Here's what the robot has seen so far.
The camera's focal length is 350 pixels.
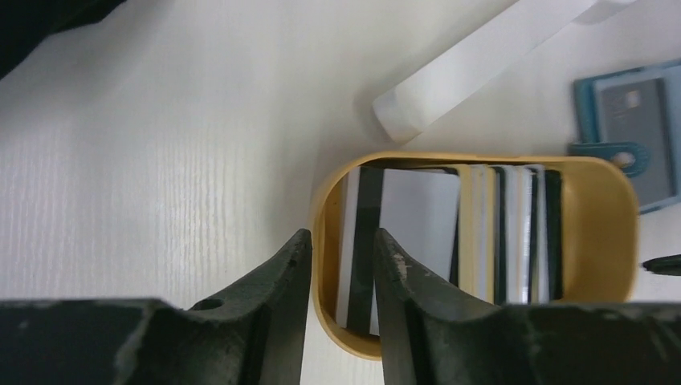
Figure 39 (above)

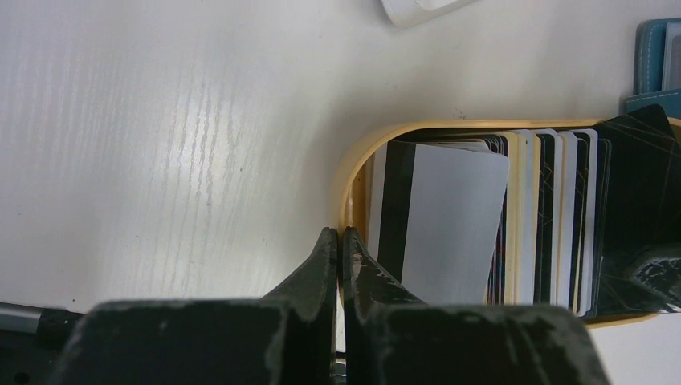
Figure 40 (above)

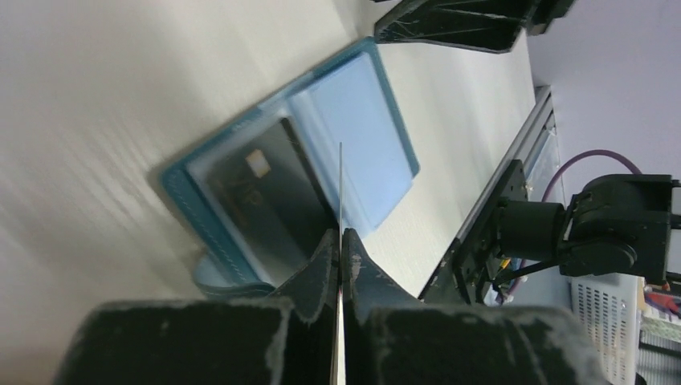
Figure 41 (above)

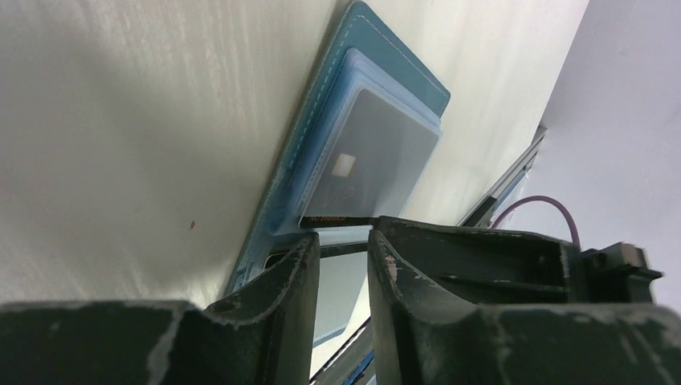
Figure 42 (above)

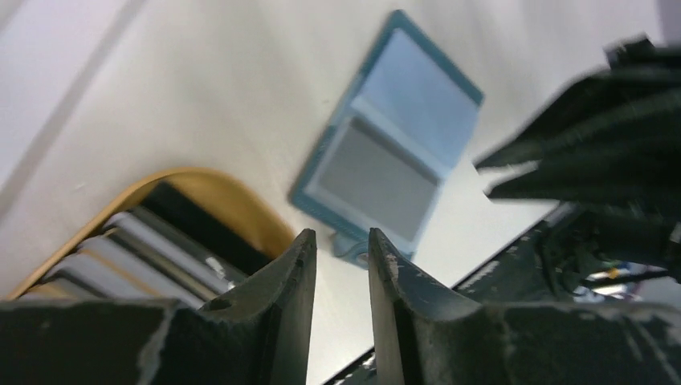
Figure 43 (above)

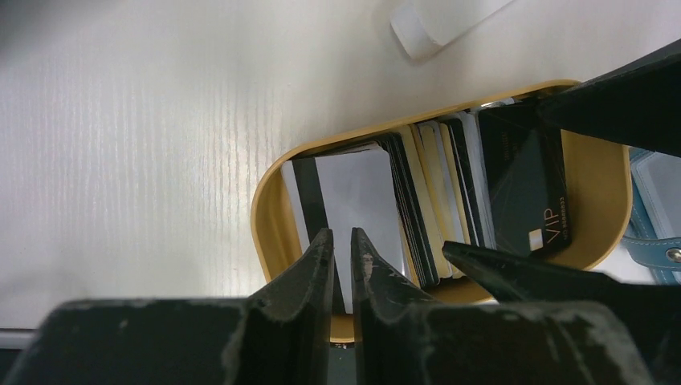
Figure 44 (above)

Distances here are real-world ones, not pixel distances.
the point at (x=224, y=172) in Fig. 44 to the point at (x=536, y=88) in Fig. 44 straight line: 17.0 centimeters
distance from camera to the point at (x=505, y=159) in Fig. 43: 19.8 centimeters
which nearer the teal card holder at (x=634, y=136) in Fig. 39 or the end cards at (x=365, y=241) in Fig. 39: the end cards
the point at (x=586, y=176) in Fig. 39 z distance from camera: 21.1 centimeters
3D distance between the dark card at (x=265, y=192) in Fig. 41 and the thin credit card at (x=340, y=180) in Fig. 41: 5.3 centimeters
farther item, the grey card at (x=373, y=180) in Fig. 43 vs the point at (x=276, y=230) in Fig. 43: the grey card at (x=373, y=180) in Fig. 43
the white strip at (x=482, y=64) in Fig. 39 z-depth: 19.8 centimeters
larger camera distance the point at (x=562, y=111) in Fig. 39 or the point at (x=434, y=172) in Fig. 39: the point at (x=562, y=111) in Fig. 39
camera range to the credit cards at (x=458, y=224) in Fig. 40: 14.5 centimeters
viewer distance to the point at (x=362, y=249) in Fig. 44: 11.6 centimeters
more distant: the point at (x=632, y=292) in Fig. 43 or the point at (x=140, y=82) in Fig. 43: the point at (x=632, y=292) in Fig. 43
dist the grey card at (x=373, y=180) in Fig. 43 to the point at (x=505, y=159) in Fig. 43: 8.3 centimeters
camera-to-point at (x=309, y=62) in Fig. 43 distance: 22.2 centimeters
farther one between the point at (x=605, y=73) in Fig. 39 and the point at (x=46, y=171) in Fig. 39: the point at (x=605, y=73) in Fig. 39
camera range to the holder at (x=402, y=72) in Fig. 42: 14.8 centimeters
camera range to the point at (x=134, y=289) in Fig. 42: 9.6 centimeters
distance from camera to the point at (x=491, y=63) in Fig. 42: 23.2 centimeters
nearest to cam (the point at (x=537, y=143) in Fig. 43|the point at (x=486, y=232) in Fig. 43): the point at (x=537, y=143) in Fig. 43
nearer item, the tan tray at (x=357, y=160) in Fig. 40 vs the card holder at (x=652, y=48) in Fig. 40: the tan tray
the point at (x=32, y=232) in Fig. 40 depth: 15.6 centimeters
